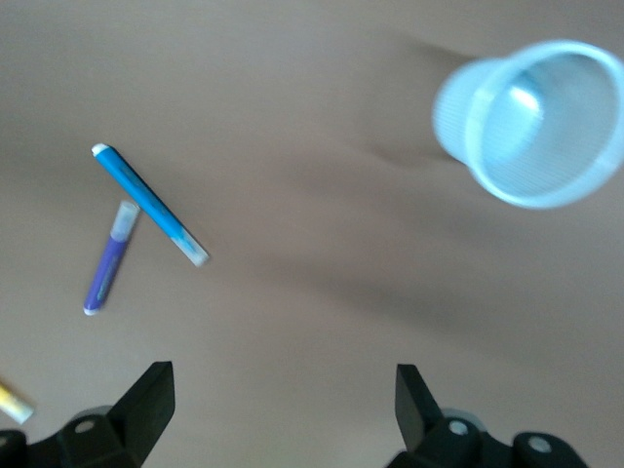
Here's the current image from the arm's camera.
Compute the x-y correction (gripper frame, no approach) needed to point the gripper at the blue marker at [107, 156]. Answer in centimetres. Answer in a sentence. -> Shift 16.0 cm left and 10.8 cm up.
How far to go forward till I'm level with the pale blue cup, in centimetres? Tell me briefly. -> Close to 13.7 cm.
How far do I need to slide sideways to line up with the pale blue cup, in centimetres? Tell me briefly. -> Just about 17.8 cm right.
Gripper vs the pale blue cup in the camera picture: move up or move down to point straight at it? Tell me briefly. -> Direction: up.
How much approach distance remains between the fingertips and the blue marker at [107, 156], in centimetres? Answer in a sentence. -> That'd be 16.4 cm.
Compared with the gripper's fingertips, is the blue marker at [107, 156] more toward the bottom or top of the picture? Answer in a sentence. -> The blue marker at [107, 156] is nearer the top of the picture than the gripper's fingertips.
